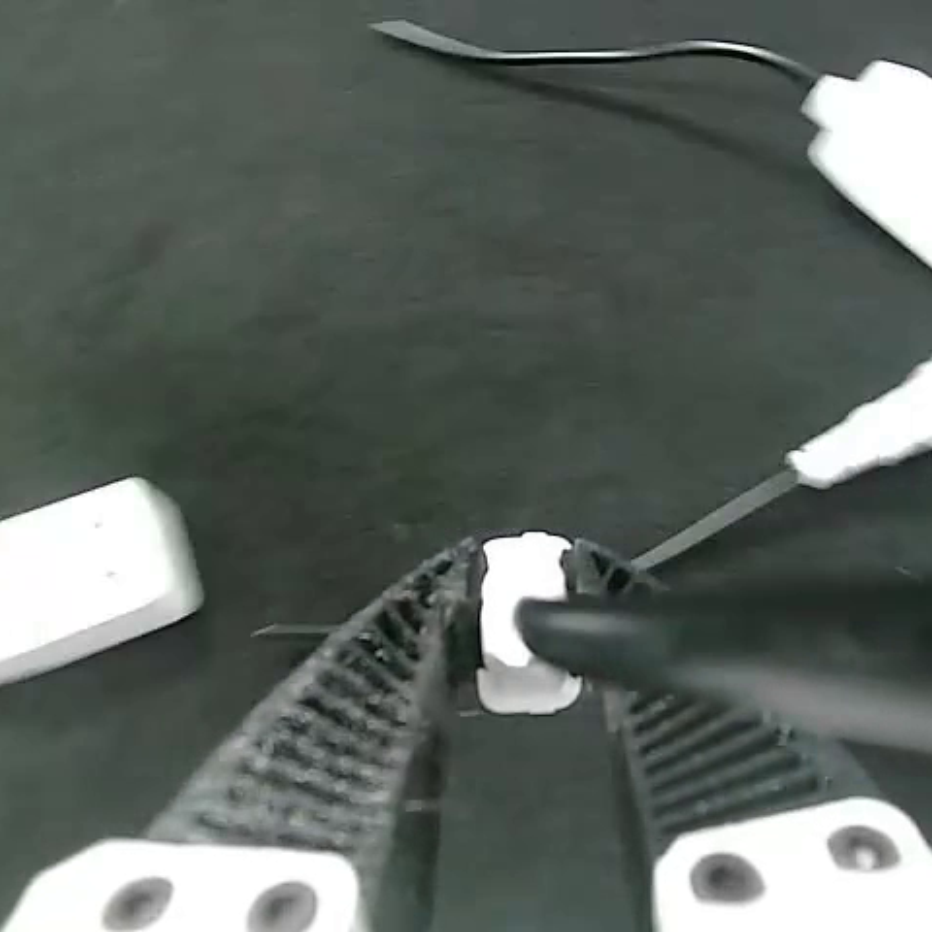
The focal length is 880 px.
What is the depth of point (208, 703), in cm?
19.3
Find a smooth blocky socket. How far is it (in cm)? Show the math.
Pixel: (78, 581)
Opposite edges: (46, 505), (97, 651)
Apparent size = √((97 − 46)² + (651 − 505)²) = 155 px
Actual size ≈ 3.3 cm
Depth = focal length × actual size / apparent size = 880 × 3.3 / 155 = 18.7 cm
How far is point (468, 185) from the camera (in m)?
0.242
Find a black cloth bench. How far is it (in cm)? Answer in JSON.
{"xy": [268, 292], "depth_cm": 23.0}
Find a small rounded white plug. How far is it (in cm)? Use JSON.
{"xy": [503, 595], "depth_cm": 12.1}
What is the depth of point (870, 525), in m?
0.207
